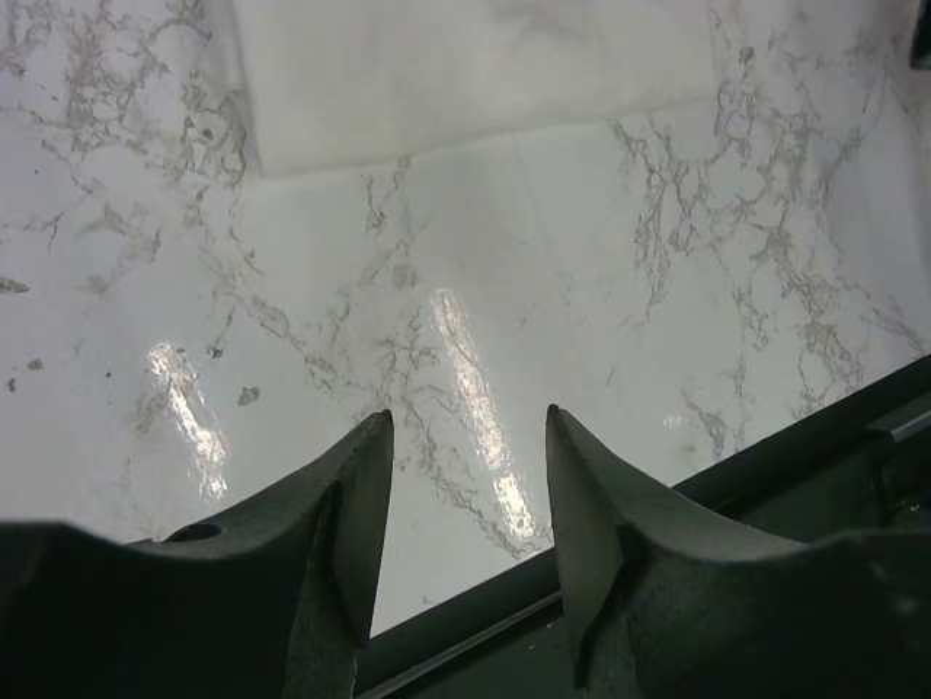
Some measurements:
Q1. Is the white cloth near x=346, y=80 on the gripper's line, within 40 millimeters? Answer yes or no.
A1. No.

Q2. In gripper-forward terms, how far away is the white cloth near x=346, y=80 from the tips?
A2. 16.1 centimeters.

